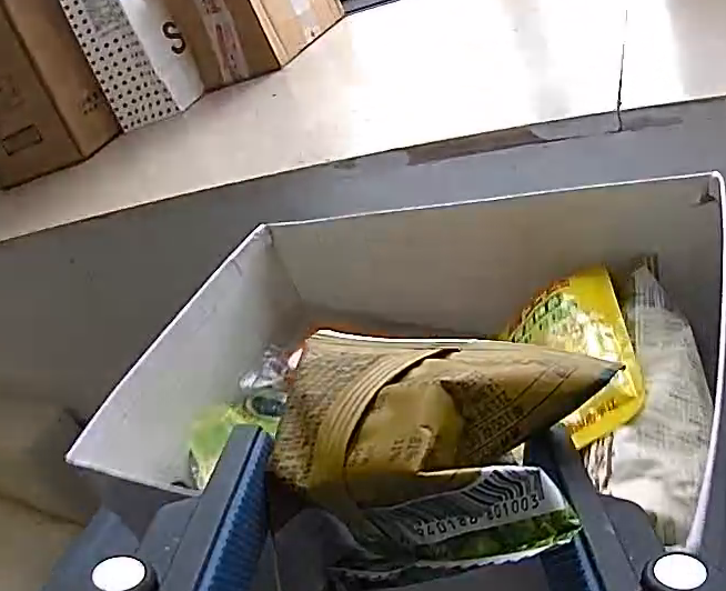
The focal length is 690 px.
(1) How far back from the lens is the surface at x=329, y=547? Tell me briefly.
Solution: Looks like 110 millimeters.
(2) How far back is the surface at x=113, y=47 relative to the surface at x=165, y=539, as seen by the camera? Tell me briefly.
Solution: Roughly 707 millimeters.
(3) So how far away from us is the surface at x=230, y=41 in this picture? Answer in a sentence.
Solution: That's 807 millimeters.
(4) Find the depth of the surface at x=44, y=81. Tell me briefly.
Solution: Maybe 779 millimeters.
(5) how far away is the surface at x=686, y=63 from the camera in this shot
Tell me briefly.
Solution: Roughly 387 millimeters from the viewpoint.
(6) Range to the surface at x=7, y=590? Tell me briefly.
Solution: Estimated at 824 millimeters.
